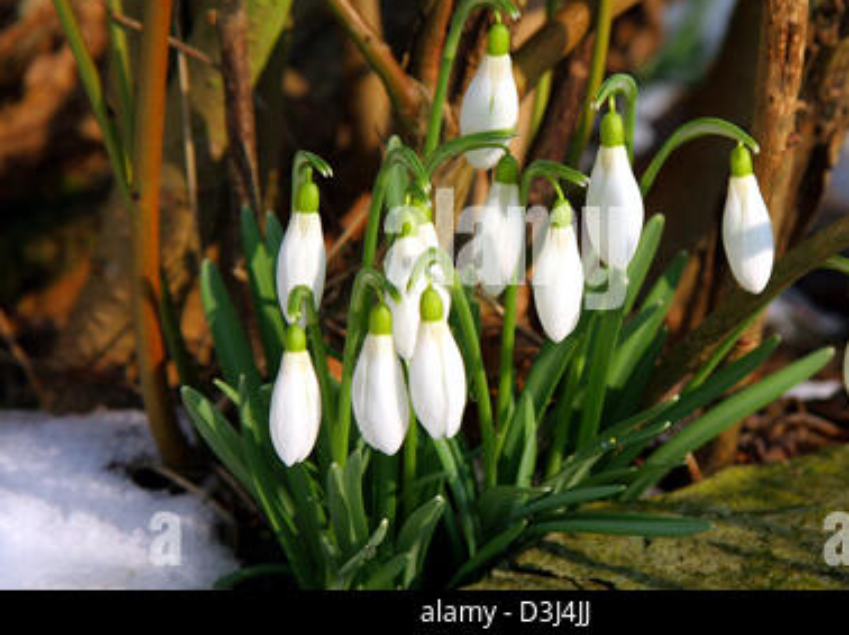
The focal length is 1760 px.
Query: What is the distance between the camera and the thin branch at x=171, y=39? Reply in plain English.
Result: 344 millimetres.
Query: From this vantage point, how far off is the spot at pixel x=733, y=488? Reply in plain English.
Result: It's 370 millimetres away.
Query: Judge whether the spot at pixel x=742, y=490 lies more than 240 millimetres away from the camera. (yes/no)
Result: Yes
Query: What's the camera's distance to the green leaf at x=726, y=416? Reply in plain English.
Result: The green leaf at x=726, y=416 sits about 339 millimetres away.
